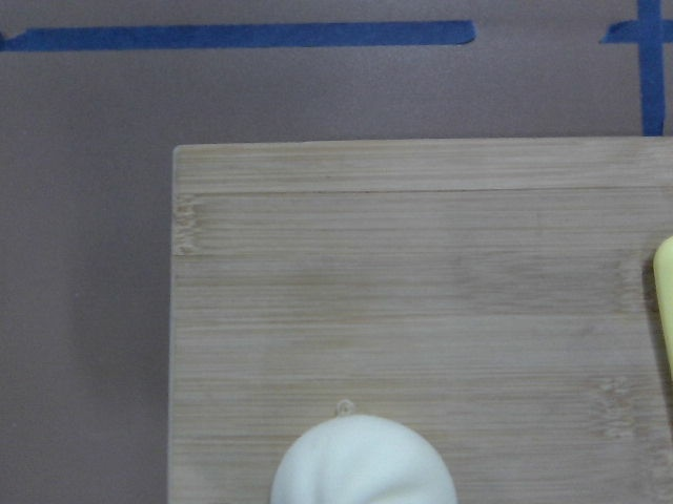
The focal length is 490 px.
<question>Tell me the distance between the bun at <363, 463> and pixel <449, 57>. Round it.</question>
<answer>16cm</answer>
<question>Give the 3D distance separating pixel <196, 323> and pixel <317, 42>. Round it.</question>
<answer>12cm</answer>
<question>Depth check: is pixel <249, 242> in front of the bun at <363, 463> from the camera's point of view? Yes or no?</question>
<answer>no</answer>
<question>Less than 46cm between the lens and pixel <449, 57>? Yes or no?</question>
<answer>yes</answer>
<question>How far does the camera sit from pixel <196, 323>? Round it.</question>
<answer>18cm</answer>
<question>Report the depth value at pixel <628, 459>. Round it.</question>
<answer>17cm</answer>
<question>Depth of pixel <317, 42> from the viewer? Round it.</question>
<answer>20cm</answer>
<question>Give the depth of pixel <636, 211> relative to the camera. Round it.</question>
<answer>18cm</answer>
